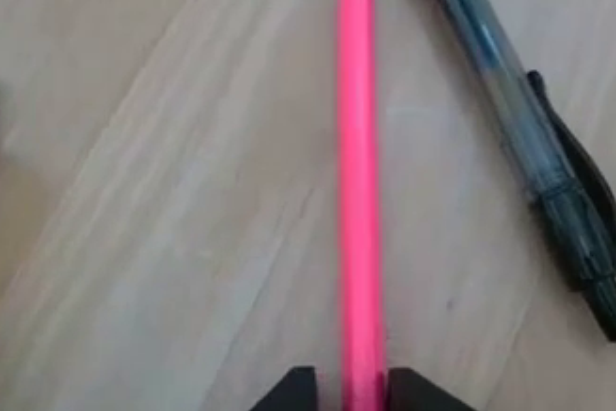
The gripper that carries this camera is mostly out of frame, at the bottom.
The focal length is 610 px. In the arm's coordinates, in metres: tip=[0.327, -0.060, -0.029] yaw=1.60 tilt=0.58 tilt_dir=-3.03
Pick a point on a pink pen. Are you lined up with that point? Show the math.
Pink pen: pixel (355, 193)
Spot straight below the gripper: (357, 398)
Error right in the picture ≈ 0.000 m
Error up in the picture ≈ 0.035 m
Picture right, in the arm's axes = (cos(yaw), sin(yaw)) = (cos(1.60), sin(1.60)) = (-0.029, 1.000)
Picture up, in the arm's axes = (-sin(yaw), cos(yaw)) = (-1.000, -0.029)
Move = error right * picture right + error up * picture up = 0.000 * (-0.029, 1.000) + 0.035 * (-1.000, -0.029) = (-0.035, -0.001) m
Goal = tip + move = (0.327, -0.060) + (-0.035, -0.001) = (0.292, -0.061) m
Distance to move = sqrt((-0.035)^2 + (-0.001)^2) = 0.035 m
Lined up (within 0.02 m)? 0.035 >= 0.02, so no
